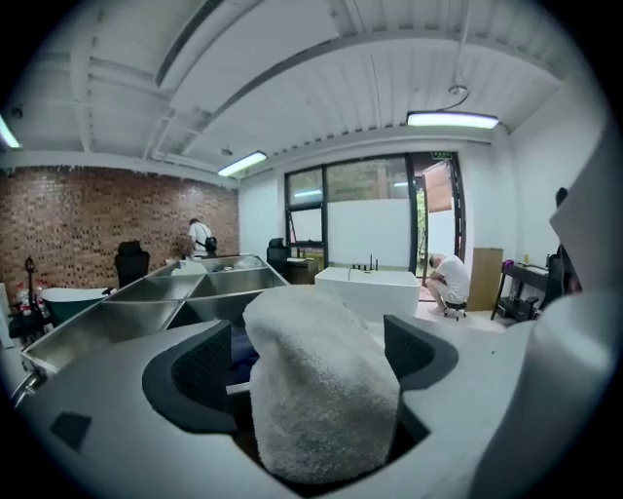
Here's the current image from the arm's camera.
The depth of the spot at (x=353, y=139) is 223 cm.
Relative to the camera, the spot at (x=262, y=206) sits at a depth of 348 cm.
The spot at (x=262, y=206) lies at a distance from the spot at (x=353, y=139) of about 250 cm.
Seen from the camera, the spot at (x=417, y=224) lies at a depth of 239 cm.
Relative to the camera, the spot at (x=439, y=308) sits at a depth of 184 cm.
